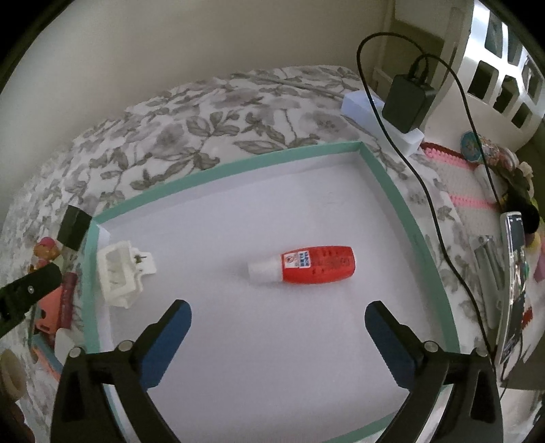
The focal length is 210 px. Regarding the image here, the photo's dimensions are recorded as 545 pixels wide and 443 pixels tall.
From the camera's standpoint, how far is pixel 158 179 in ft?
0.659

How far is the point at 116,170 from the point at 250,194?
0.667ft

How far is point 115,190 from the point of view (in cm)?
20.0

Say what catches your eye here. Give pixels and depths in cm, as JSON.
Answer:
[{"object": "red bottle", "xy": [312, 264], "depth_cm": 13.5}, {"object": "white plastic clip", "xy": [121, 272], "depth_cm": 13.2}, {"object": "mint-rimmed white tray", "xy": [237, 167], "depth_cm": 16.8}]

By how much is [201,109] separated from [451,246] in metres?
0.362

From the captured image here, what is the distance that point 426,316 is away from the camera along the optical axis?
131 millimetres

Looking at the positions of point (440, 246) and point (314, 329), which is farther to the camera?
point (440, 246)

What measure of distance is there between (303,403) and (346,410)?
0.112 feet

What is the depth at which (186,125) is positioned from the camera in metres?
0.230

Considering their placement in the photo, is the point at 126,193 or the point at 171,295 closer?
the point at 171,295

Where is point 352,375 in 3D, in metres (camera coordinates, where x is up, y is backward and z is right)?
(-0.097, -0.121, 0.055)

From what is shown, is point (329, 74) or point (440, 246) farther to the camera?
point (329, 74)

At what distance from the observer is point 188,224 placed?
0.172 m

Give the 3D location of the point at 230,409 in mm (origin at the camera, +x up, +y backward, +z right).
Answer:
(-124, -113, -33)

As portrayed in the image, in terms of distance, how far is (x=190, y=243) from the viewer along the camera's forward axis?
165 millimetres

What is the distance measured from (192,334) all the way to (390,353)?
131 mm

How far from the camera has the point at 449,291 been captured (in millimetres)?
140

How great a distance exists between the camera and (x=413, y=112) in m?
0.154
